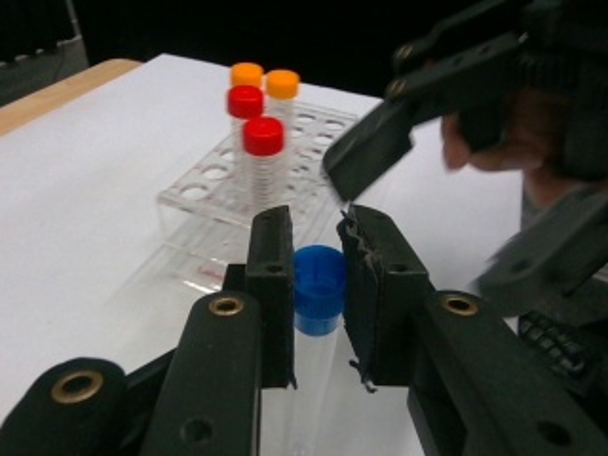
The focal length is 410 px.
If I'm looking through this camera, how far away is the point at [428, 198]? Measure in centimeters. Round it. Leave out the unit.
37
does the point at [487, 63] sit closer to the lens than the point at [209, 90] does
Reply YES or NO.
YES
What's the z-distance of the point at [306, 158] from the camera? Measure in centimeters. Round it. Leave out the unit.
28
The point at [209, 90] to the point at [37, 113], how far? Measure in centimeters. Round it. Leave out the unit.
21
When you look at this photo, can you tell me which of the two, the point at [202, 354] or the point at [76, 124], is positioned farther away from the camera that took it?
point at [76, 124]
Estimate depth: the point at [37, 113]. Measure in centimeters. Round it. Leave out the unit.
49
